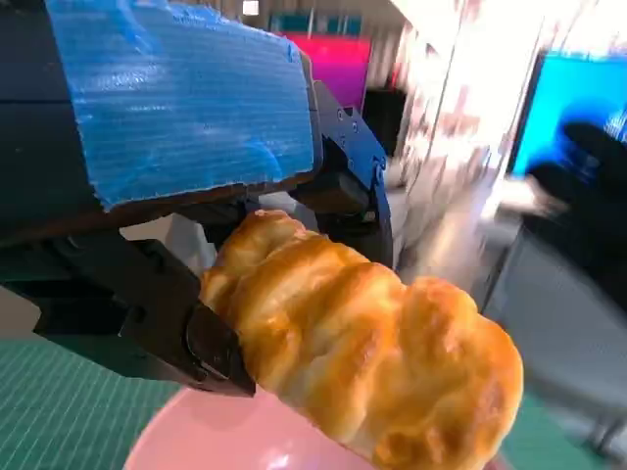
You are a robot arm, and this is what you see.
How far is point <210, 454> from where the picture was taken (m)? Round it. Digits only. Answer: 0.23
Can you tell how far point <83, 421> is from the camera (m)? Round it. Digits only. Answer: 0.29
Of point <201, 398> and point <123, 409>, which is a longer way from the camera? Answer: point <123, 409>
